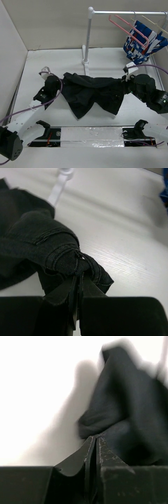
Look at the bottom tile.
Could you figure out which of the spot at pixel column 63, row 416 and the spot at pixel column 104, row 435 is farther away?
The spot at pixel column 63, row 416

Give the depth of the spot at pixel column 43, row 348 relative to the camera. A rough figure will do.
22 centimetres

How far back from the lens is the spot at pixel column 48, row 489? A rough figure will do.
4 centimetres

What's the distance between the spot at pixel column 79, row 338 and the spot at pixel column 43, row 348? A rough figure will do.
6 centimetres

The spot at pixel column 59, row 390 is less than 10 centimetres from camera, true? Write 1 for yes and 0 for no.
0

Estimate the distance from the camera to the spot at pixel column 79, row 338. A rough figure will do.
24 centimetres

